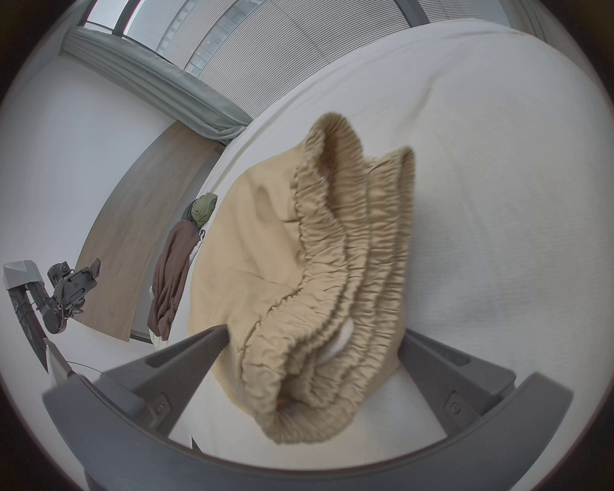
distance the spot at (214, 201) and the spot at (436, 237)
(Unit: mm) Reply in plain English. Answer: About 524 mm.
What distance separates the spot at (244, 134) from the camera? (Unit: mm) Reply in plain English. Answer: The spot at (244, 134) sits about 810 mm away.
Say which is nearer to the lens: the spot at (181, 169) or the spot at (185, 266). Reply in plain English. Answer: Looks like the spot at (185, 266).
